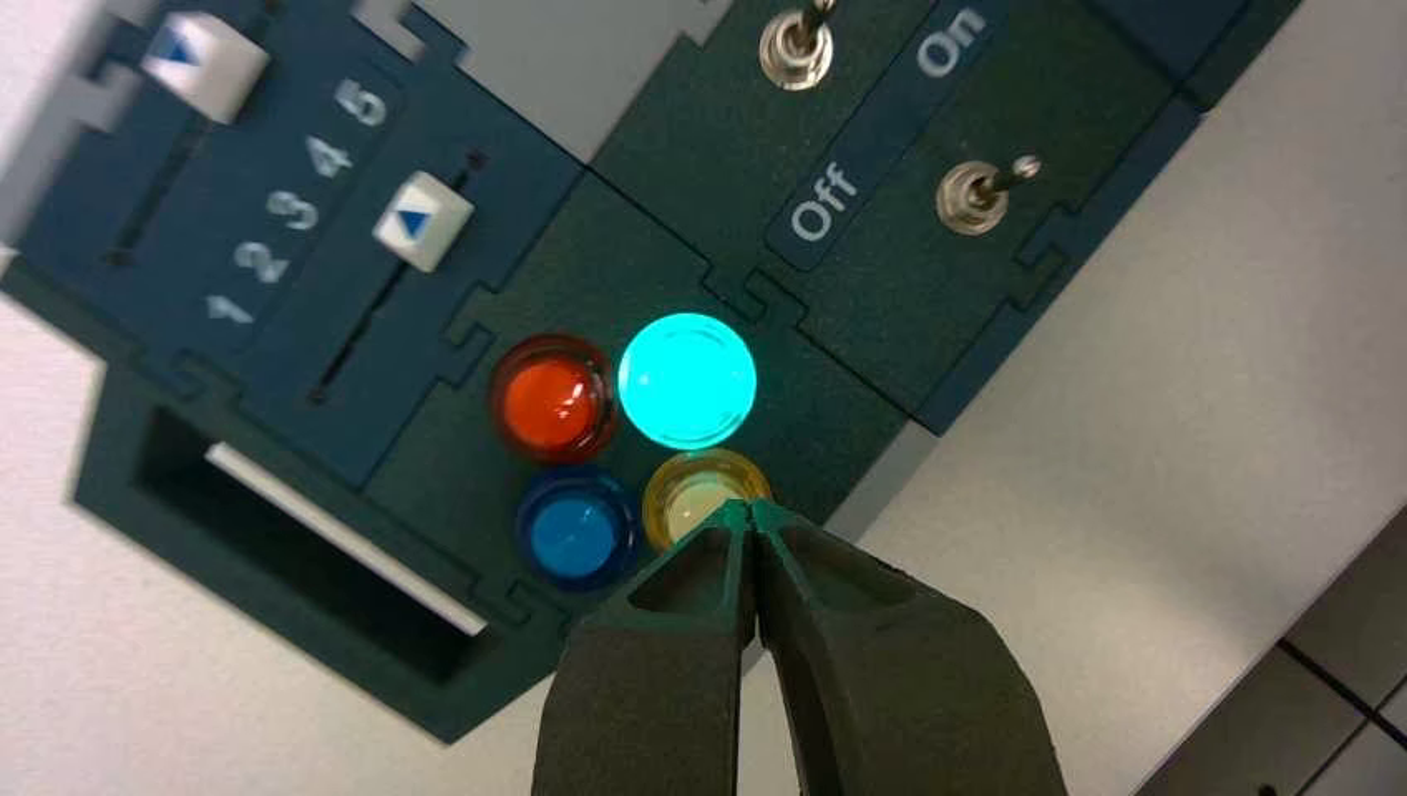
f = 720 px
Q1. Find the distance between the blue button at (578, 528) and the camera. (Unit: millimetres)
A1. Roughly 177 millimetres.

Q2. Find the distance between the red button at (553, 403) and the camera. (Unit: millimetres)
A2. Roughly 170 millimetres.

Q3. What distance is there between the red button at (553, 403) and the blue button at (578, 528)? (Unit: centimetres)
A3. Roughly 3.2 centimetres.

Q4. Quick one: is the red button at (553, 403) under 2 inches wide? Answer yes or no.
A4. Yes.

